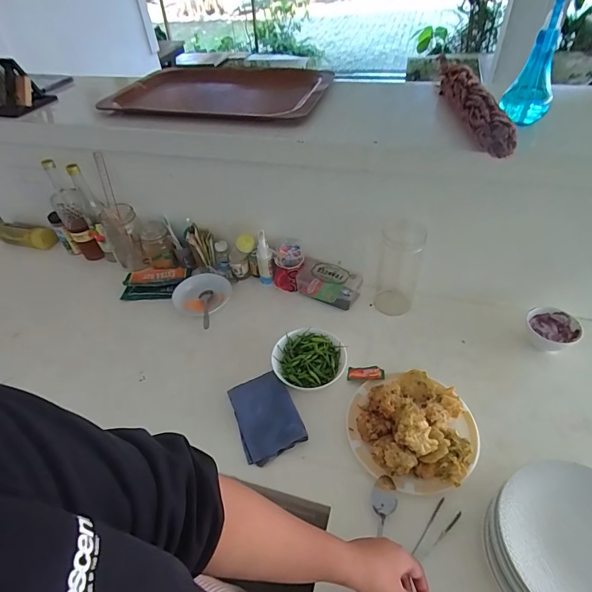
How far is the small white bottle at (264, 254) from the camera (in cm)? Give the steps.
Edges: (262, 230), (264, 284)
Actual span ≈ 13.6 cm
Apparent span = √((264 − 262)² + (284 − 230)²) = 54 px
Focal length ≈ 380 px
Depth = focal length × actual span ÷ apparent span = 380 × 13.6 ÷ 54 = 95.7 cm
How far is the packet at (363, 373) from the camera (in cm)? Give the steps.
Edges: (347, 374), (384, 373)
Actual span ≈ 7.6 cm
Apparent span = √((384 − 347)² + (374 − 373)²) = 37 px
Depth = focal length × actual span ÷ apparent span = 380 × 7.6 ÷ 37 = 78.1 cm
